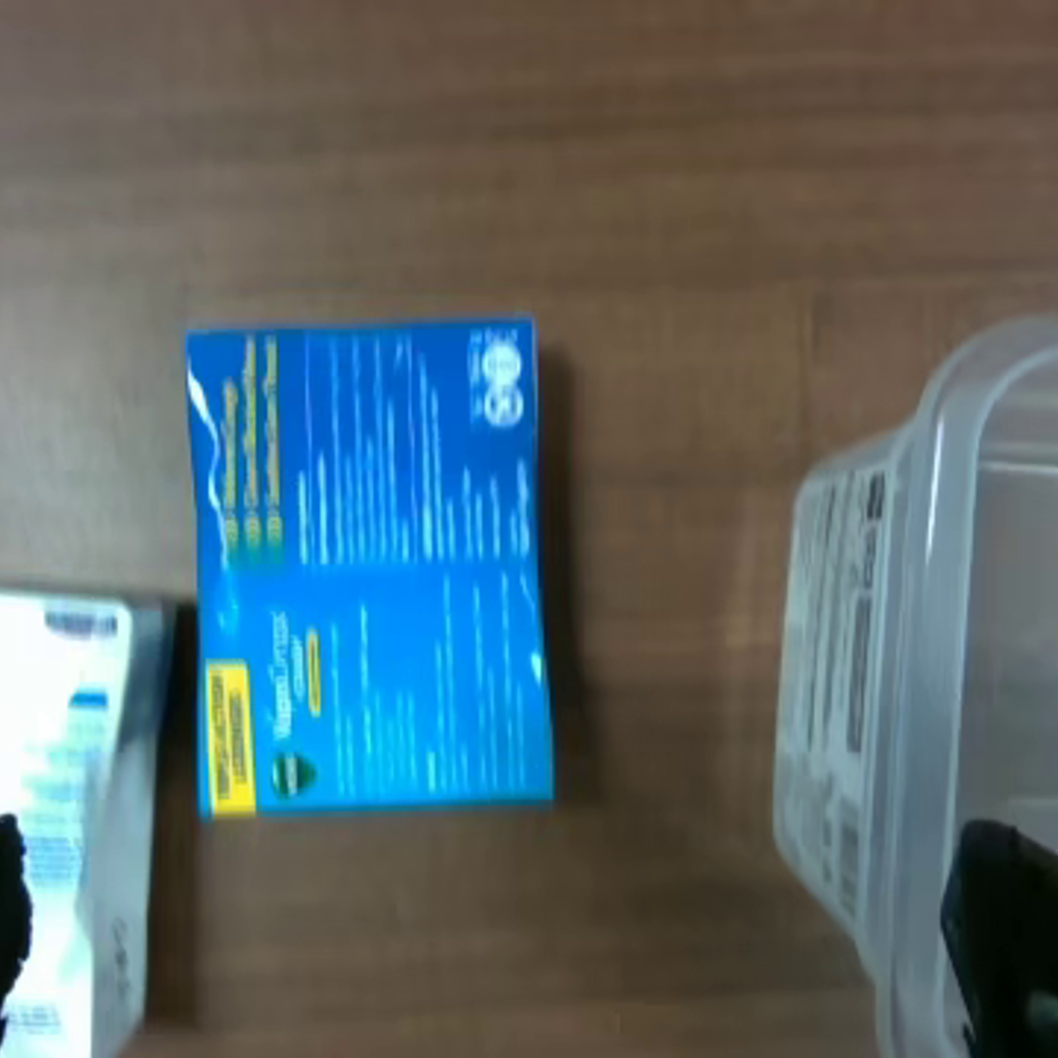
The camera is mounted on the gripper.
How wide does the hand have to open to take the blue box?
3.0 in
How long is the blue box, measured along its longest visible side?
4.3 in
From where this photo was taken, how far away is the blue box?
8.6 in
